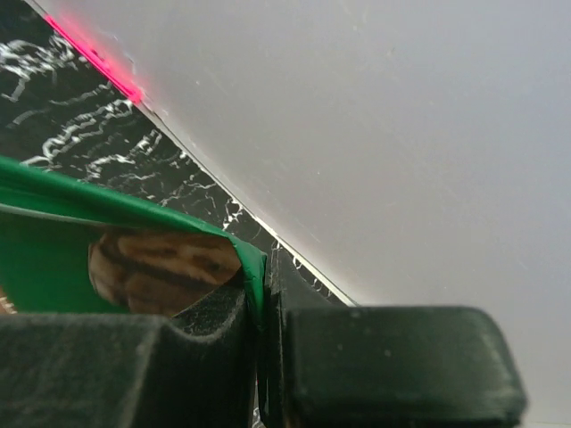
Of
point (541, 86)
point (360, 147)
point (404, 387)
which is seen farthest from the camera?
point (360, 147)

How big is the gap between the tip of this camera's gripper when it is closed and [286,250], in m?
0.39

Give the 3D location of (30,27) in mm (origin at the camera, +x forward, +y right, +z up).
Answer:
(464, -341, 254)

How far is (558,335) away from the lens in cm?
43.6

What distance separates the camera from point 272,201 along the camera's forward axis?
521 mm

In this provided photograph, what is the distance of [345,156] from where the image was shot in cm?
42.2

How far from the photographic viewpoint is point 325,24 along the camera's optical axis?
342 mm

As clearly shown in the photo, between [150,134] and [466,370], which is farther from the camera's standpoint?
[150,134]

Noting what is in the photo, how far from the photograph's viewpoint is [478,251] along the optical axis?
1.370 ft

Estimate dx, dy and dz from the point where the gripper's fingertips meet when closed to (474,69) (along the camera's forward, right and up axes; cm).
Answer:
(15.9, 17.5, 14.8)

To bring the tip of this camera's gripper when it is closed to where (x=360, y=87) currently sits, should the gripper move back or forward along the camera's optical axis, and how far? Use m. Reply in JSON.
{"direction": "forward", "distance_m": 0.215}

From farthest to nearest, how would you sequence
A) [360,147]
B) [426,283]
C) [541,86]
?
[426,283], [360,147], [541,86]

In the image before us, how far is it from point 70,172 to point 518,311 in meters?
0.58

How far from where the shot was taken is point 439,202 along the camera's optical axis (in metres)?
0.40

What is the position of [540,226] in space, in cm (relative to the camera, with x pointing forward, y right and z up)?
(36.5, 26.7, -0.9)

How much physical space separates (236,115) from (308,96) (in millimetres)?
108

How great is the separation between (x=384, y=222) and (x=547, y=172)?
0.18m

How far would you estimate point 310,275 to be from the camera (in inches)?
21.34

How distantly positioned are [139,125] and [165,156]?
5.7 centimetres

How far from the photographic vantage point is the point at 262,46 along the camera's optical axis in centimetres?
38.5

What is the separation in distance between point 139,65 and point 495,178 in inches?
18.43

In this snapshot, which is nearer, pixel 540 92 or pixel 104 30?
pixel 540 92

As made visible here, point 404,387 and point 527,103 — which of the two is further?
point 527,103

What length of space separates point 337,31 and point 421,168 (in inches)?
6.65

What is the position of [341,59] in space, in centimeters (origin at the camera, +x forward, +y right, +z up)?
(35.6, 5.6, 16.1)

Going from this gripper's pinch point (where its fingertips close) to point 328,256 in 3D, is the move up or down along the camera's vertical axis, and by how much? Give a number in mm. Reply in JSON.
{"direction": "down", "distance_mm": 43}

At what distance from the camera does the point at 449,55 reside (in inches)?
12.24
